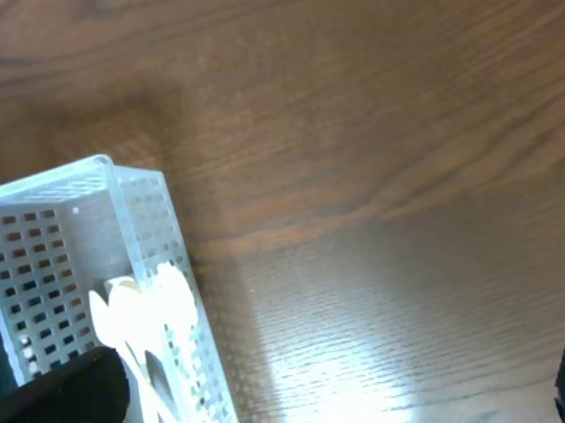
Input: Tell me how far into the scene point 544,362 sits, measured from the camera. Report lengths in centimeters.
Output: 34.8 centimeters
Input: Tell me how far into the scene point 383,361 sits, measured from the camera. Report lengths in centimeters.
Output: 38.0 centimeters
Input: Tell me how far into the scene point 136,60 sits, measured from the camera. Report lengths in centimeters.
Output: 40.8 centimeters
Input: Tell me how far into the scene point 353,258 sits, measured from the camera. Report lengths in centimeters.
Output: 37.8 centimeters
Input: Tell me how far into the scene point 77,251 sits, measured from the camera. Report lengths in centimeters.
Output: 43.3 centimeters
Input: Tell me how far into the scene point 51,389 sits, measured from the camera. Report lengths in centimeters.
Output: 7.7 centimeters
